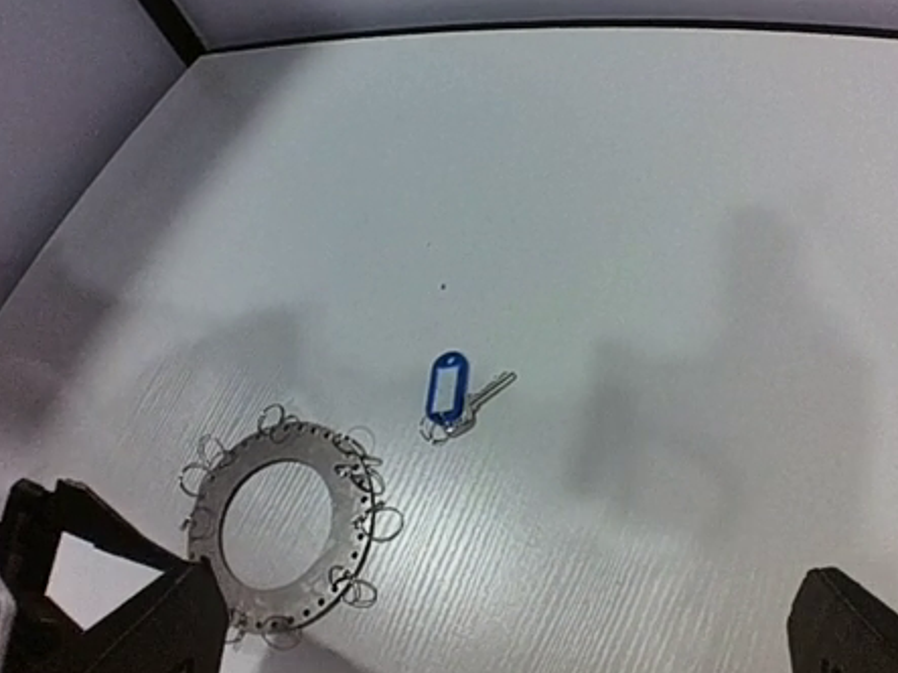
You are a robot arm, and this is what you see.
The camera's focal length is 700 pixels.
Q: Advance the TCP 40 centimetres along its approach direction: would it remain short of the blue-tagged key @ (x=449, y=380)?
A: No.
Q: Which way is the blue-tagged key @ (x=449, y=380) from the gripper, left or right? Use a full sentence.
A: With respect to the fingers, the blue-tagged key @ (x=449, y=380) is located on the left.
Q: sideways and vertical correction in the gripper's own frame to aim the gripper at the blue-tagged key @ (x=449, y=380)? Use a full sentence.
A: It's 3.8 centimetres left and 15.6 centimetres down in the gripper's frame.
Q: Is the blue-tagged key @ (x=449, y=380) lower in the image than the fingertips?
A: No.
